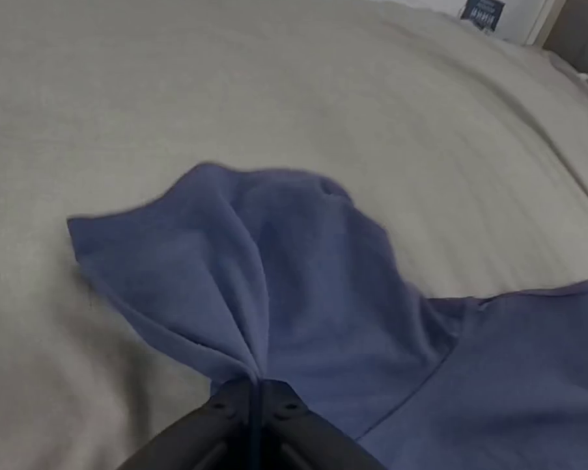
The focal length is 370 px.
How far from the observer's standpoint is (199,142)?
0.765 ft

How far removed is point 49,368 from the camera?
124 mm

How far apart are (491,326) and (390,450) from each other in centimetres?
10.3

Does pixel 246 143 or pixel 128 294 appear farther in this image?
pixel 246 143

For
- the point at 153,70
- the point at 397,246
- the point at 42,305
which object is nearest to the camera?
the point at 42,305

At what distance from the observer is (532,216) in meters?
0.296

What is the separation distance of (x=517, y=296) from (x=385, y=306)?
0.392ft

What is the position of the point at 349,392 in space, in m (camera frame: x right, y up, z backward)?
(0.025, -0.068, -0.151)

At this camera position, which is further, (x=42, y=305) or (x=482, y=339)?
(x=482, y=339)

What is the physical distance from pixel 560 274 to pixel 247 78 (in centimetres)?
31.8

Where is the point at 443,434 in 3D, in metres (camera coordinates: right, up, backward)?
(0.072, -0.093, -0.150)

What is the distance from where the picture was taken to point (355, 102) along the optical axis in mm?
326

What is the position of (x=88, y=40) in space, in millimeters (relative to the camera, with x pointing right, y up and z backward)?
(-199, 193, -293)

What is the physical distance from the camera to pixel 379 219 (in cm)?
23.3

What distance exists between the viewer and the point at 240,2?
460 millimetres

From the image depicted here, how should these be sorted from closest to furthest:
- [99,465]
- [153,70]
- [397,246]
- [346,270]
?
[99,465] → [346,270] → [397,246] → [153,70]

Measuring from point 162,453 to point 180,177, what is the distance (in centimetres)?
17.0

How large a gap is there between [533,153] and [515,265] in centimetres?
22.1

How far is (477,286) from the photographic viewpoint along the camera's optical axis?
0.728 ft

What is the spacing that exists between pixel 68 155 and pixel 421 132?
29.2 centimetres

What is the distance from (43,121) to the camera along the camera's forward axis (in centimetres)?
20.7

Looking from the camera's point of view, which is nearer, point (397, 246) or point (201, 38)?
point (397, 246)

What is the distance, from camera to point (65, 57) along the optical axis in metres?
0.264
